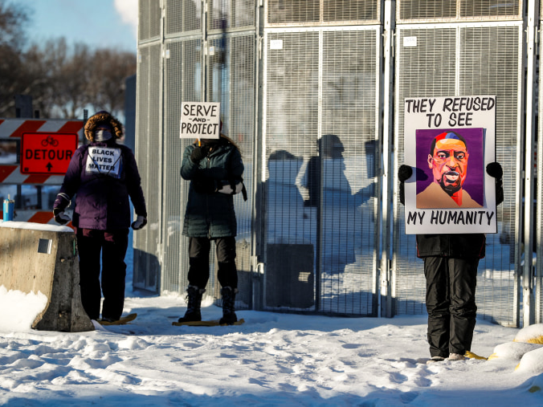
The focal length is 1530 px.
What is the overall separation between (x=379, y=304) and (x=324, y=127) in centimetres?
201

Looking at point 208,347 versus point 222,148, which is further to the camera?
point 222,148

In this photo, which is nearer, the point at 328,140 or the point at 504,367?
the point at 504,367

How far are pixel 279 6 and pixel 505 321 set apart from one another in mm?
4234

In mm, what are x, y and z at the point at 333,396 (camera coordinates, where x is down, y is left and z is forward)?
(1179, -381, 9372)

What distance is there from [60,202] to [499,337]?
436cm

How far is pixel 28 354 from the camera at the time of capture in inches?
446

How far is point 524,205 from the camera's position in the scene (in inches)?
621

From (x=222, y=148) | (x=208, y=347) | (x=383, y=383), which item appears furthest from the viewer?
(x=222, y=148)

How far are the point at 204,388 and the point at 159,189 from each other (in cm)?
948

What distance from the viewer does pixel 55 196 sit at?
1707 inches

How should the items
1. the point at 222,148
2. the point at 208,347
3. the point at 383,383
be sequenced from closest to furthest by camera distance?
the point at 383,383, the point at 208,347, the point at 222,148

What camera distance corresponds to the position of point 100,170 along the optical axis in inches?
571

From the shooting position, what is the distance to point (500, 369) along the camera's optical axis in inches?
409

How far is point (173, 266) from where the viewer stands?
18634 mm

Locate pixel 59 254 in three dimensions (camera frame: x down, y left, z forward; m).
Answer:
(0.43, 1.81, 13.10)

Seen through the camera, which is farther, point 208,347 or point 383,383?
point 208,347

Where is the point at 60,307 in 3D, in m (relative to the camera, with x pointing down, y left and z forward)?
(0.88, 1.80, 13.07)

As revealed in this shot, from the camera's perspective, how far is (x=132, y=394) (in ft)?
30.7

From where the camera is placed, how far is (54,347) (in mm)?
11950

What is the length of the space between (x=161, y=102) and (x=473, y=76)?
4489mm

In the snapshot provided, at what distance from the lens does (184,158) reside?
15.5 m

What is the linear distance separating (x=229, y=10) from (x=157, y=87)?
199 centimetres
